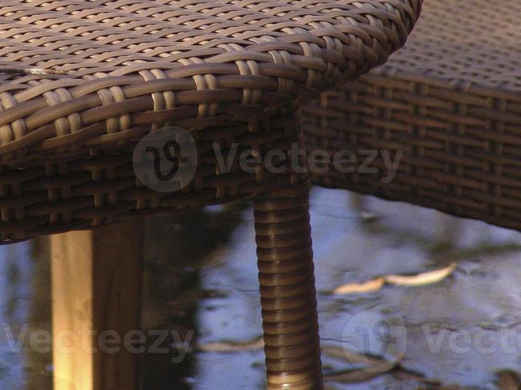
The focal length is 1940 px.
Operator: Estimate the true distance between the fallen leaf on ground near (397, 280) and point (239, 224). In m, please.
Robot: Around 0.170m
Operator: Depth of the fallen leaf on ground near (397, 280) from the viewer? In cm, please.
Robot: Around 159.2cm
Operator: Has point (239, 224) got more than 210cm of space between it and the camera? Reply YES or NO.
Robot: NO
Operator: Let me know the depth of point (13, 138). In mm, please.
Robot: Around 904mm
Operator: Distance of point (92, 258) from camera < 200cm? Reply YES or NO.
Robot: YES
